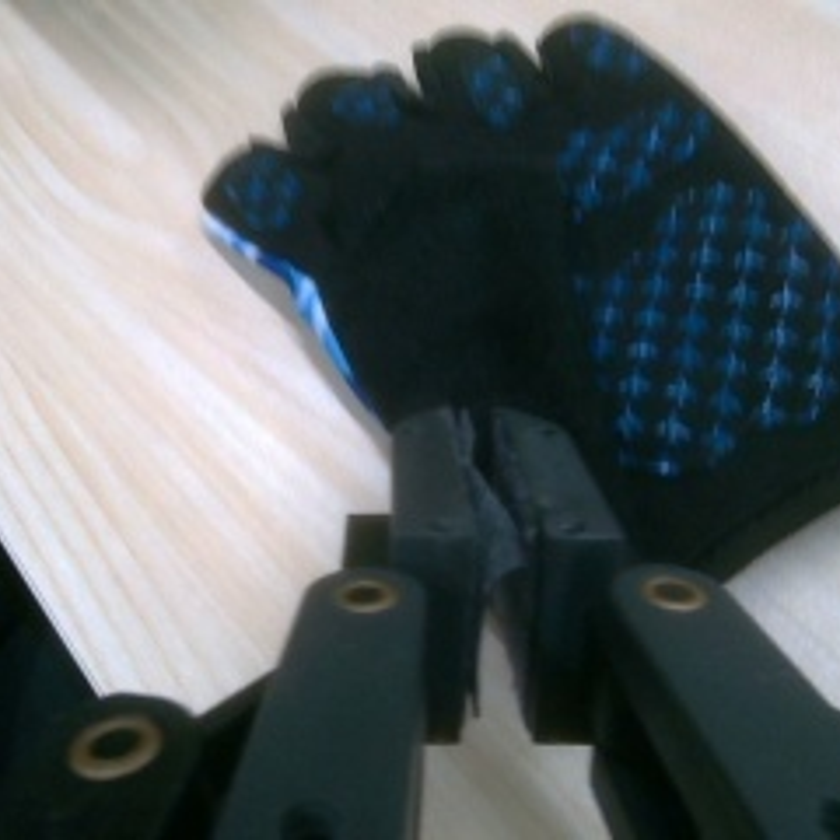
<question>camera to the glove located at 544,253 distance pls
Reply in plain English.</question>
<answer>The camera sees the glove located at 544,253 at a depth of 5.1in.</answer>
